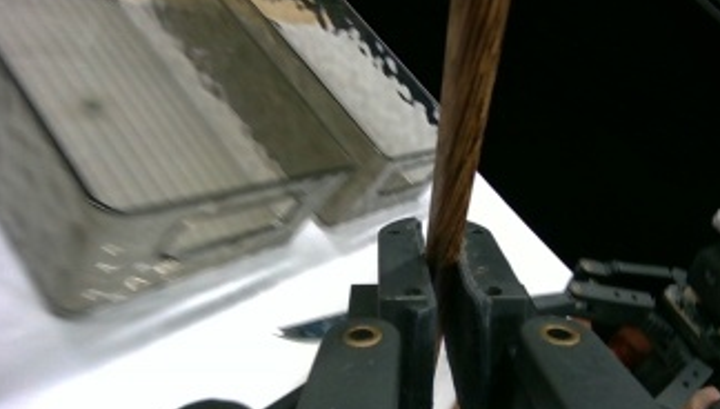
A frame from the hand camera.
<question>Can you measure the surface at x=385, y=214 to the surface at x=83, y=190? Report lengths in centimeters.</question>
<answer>27.3</answer>
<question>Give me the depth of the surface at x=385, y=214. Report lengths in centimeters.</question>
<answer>42.1</answer>
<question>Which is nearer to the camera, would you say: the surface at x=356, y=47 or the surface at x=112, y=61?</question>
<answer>surface at x=112, y=61</answer>
